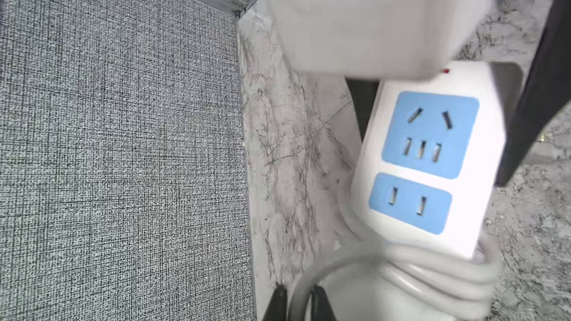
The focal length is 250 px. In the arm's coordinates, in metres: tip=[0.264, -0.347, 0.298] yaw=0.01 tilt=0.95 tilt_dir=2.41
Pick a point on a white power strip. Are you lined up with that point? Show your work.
White power strip: pixel (435, 134)
Where the gripper would land, going straight down: (474, 220)
Error right in the picture ≈ 0.037 m (as if seen from straight overhead; perspective puts the point's pixel left of the landing spot)
Error up in the picture ≈ 0.060 m
Picture right, in the arm's axes = (cos(yaw), sin(yaw)) = (cos(0.01), sin(0.01)) = (1.000, 0.010)
Picture up, in the arm's axes = (-sin(yaw), cos(yaw)) = (-0.010, 1.000)
Move = error right · picture right + error up · picture up = 0.037 · (1.000, 0.010) + 0.060 · (-0.010, 1.000) = (0.036, 0.060) m
Target = tip + move = (0.264, -0.347) + (0.036, 0.060) = (0.300, -0.287) m
Distance to move = √(0.036² + 0.060²) = 0.070 m
Lined up (within 0.02 m)? 0.070 ≥ 0.02, so no
